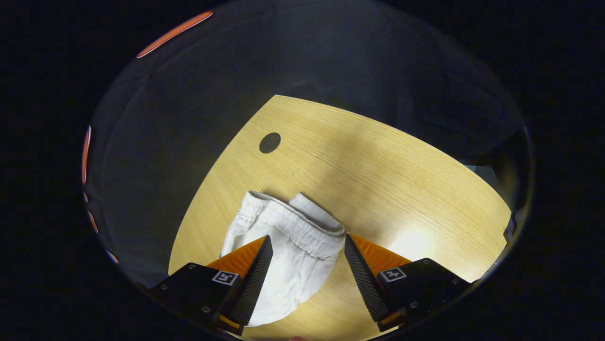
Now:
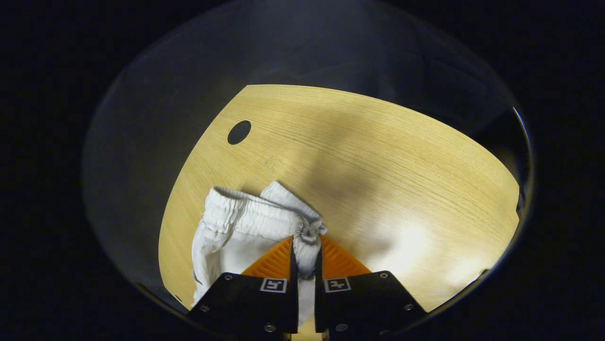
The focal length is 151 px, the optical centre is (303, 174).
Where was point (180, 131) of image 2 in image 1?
[210, 134]
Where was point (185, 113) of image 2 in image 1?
[215, 117]
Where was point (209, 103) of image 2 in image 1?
[238, 109]
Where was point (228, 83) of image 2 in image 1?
[256, 91]
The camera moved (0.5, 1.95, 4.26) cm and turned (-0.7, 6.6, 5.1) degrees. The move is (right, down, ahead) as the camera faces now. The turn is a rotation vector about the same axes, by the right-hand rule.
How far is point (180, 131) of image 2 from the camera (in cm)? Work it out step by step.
In image 1: (210, 134)
Lens distortion: too large to triangulate
Depth ≈ 29.5 cm
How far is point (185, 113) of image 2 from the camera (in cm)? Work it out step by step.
In image 1: (215, 117)
Lens distortion: too large to triangulate
Depth ≈ 27.7 cm
